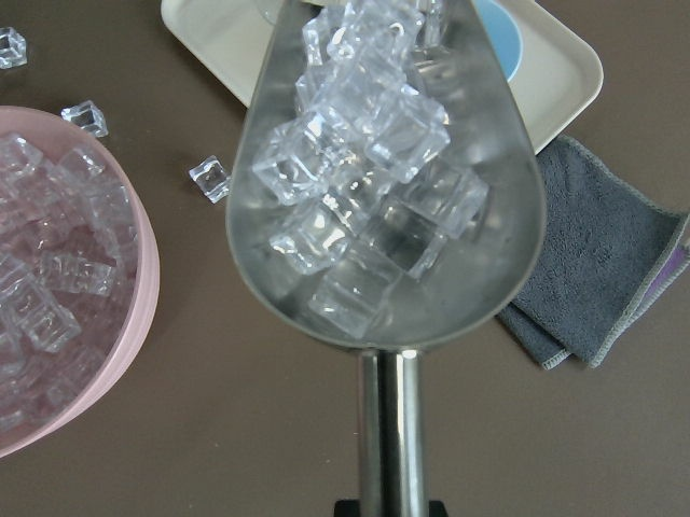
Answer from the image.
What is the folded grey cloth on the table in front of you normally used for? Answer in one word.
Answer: Cleaning
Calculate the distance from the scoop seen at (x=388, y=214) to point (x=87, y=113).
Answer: Approx. 32.2 centimetres.
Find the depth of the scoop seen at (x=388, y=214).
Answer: Approx. 17.1 centimetres.
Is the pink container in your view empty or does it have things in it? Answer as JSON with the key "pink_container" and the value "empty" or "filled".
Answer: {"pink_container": "filled"}
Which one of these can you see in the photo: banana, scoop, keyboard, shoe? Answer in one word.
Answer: Scoop
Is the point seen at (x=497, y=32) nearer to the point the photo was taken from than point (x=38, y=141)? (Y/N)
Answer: N.
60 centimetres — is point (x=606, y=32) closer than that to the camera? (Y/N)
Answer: Y.
